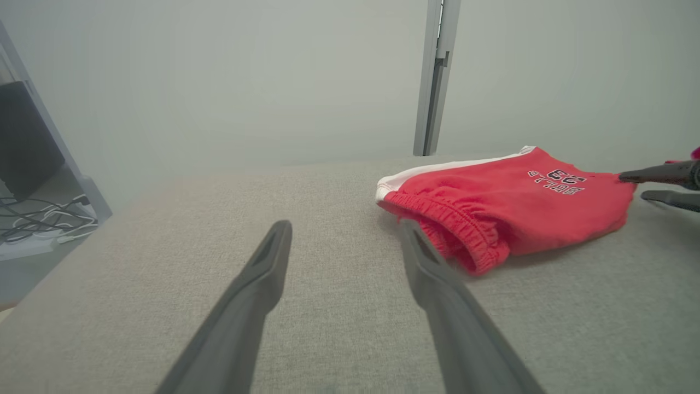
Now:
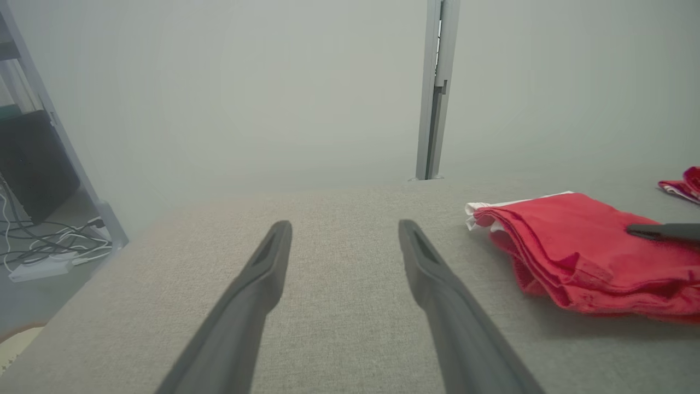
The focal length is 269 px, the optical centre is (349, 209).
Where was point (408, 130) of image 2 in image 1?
[406, 105]
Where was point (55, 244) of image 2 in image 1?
[39, 222]
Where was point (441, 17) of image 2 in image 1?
out of view
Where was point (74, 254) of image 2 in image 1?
[59, 232]
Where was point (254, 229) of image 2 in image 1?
[241, 203]
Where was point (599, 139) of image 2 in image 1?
[601, 120]
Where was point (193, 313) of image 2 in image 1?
[174, 291]
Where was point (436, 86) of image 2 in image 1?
[437, 58]
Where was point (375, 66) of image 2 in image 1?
[373, 34]
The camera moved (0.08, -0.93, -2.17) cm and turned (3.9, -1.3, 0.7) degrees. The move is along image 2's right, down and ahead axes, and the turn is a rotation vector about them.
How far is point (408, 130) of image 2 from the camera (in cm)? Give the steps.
Match in image 1: (406, 105)
Lens distortion: small
With the camera's turn undone = (406, 105) rotated by (-3.9, 1.3, -0.7) degrees = (410, 124)
Shift in y = 124 - 130 = -6 px, too small to triangulate
Depth by eye: about 74.7 cm
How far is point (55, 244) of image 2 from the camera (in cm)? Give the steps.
Match in image 1: (39, 222)
Lens distortion: too large to triangulate
Depth by eye: about 103.9 cm
